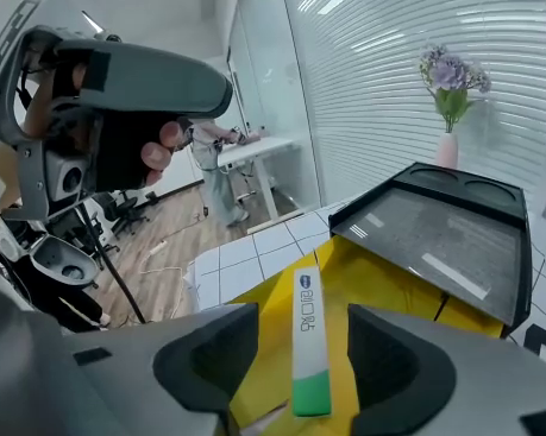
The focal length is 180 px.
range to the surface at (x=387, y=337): 5.6 centimetres
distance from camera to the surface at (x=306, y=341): 9.8 centimetres
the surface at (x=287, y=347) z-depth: 15.9 centimetres
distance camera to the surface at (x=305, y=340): 9.8 centimetres
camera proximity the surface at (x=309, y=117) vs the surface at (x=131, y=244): The surface at (x=309, y=117)
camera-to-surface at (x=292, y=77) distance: 101.0 centimetres
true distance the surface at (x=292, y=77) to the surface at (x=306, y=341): 136.3 centimetres
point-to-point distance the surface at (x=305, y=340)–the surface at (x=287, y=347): 8.2 centimetres
